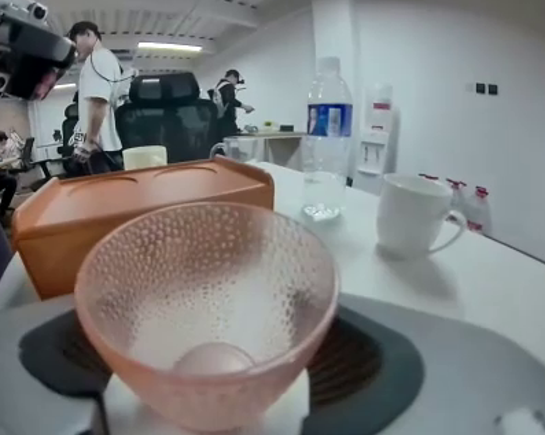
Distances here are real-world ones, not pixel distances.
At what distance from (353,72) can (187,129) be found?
2.170 metres

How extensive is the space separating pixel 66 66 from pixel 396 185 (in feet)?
1.181

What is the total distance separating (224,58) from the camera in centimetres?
349.9

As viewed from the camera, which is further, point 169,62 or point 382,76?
point 169,62

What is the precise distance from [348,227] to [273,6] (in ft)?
12.830

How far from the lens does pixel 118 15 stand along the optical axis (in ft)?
5.745

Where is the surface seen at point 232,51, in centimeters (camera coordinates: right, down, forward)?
(-61.8, -330.5, 331.4)

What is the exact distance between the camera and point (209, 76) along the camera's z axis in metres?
3.998

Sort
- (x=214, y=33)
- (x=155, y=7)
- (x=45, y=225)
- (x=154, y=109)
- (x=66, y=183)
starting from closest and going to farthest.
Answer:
(x=45, y=225) → (x=66, y=183) → (x=154, y=109) → (x=155, y=7) → (x=214, y=33)

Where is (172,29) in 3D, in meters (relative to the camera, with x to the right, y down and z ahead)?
(-1.721, -3.653, 2.693)

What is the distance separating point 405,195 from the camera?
0.672 ft

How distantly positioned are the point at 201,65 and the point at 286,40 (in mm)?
2750

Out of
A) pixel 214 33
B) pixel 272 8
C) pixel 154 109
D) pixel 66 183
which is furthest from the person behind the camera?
pixel 214 33

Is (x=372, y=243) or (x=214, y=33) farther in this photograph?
(x=214, y=33)

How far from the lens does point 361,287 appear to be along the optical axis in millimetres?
199

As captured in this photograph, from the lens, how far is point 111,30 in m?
2.097

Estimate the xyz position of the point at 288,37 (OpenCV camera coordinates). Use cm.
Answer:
(41.4, -265.9, 251.2)

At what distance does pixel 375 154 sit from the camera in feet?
6.717

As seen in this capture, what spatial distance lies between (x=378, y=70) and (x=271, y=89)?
173.9cm

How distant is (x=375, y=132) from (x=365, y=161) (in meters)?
0.306

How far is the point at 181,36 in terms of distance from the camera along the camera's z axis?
3035 mm

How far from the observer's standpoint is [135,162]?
0.319m

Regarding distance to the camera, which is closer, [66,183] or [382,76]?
[66,183]
